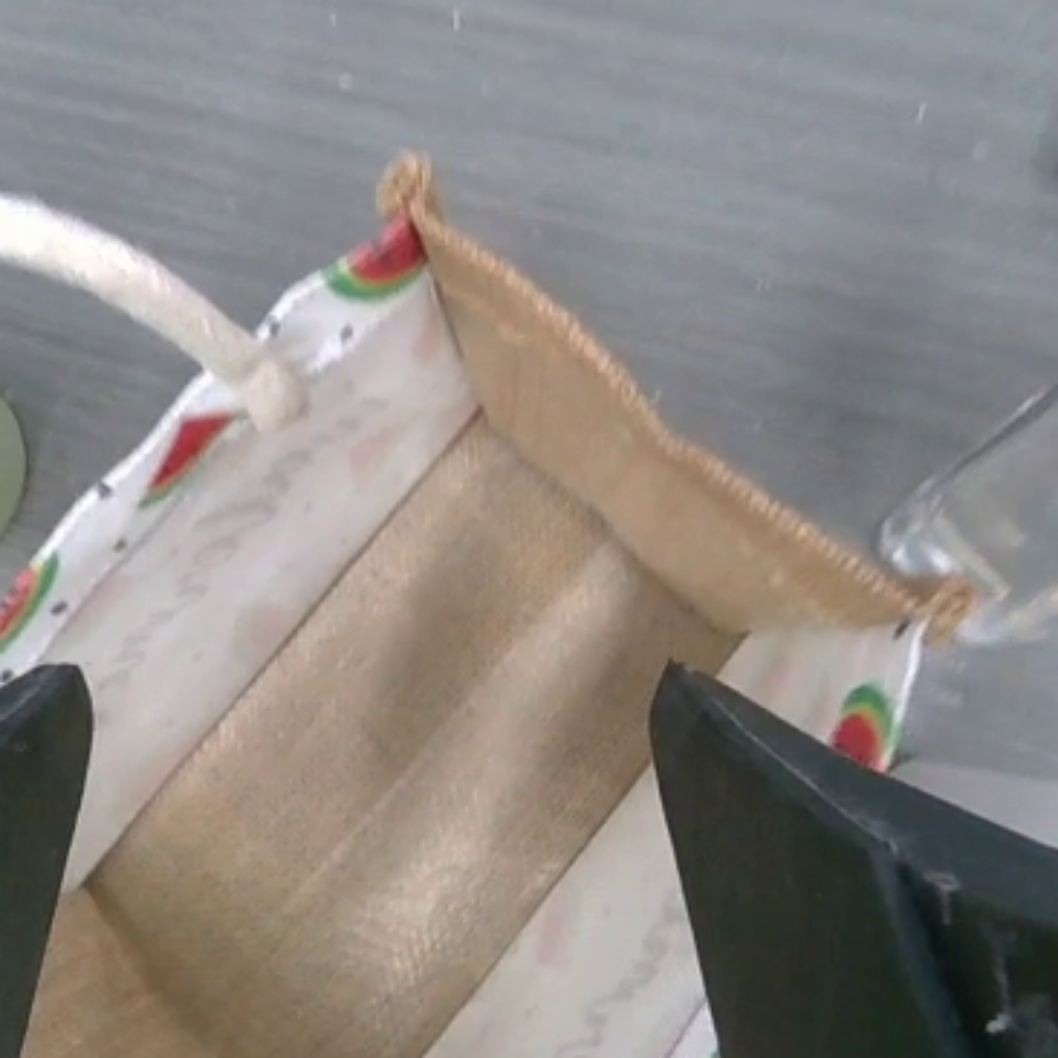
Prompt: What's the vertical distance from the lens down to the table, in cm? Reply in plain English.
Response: It's 35.4 cm up.

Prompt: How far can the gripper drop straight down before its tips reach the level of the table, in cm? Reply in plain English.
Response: The tips are 20.7 cm up.

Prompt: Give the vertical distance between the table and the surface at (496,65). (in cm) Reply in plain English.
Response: It's 0.0 cm up.

